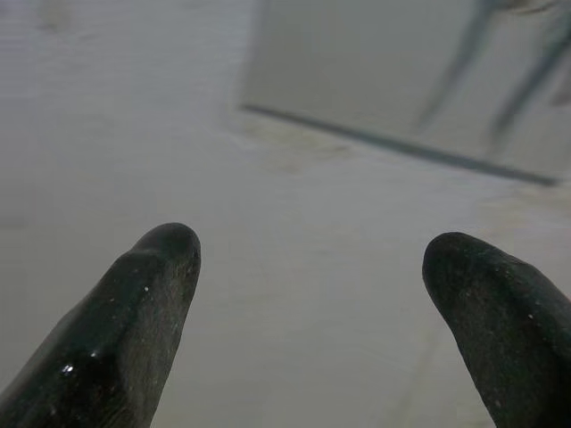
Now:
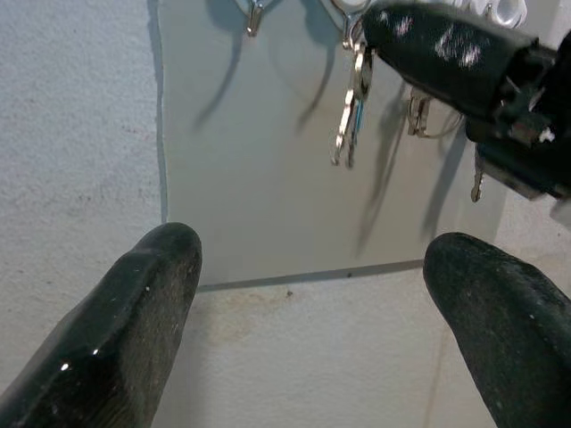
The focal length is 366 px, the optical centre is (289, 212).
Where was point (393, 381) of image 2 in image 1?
[411, 279]
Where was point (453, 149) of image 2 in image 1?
[549, 48]
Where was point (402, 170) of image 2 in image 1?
[481, 57]
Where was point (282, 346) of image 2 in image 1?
[317, 200]
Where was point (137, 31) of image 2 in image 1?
out of view
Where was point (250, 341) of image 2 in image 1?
[290, 184]
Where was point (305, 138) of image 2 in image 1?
out of view
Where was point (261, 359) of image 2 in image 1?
[296, 206]
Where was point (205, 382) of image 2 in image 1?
[245, 208]
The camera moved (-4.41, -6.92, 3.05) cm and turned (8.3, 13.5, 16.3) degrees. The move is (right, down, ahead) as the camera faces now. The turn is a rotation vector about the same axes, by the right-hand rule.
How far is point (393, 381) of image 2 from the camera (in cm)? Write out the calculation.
Match in image 1: (411, 279)
Lens distortion: small
Corrected for the turn = (411, 279) rotated by (-8.3, -13.5, -16.3) degrees = (345, 305)
Shift in y = 305 - 381 = -76 px
Pixels from centre = 305 - 212 = 93 px
Depth = (focal length · move down - pixels from centre · move ahead) / shift = (366 · (-6.92) - 93 · 3.05) / (-76) = (-2532.72 - 283.65) / (-76) = -2816.37 / (-76) = 37.1 cm
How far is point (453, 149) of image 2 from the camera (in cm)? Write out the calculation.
Match in image 1: (549, 48)
Lens distortion: small
Corrected for the turn = (549, 48) rotated by (-8.3, -13.5, -16.3) degrees = (388, 78)
Shift in y = 78 - 149 = -71 px
Pixels from centre = 78 - 212 = -134 px
Depth = (focal length · move down - pixels from centre · move ahead) / shift = (366 · (-6.92) - (-134) · 3.05) / (-71) = (-2532.72 - (-408.7)) / (-71) = -2124.02 / (-71) = 29.9 cm
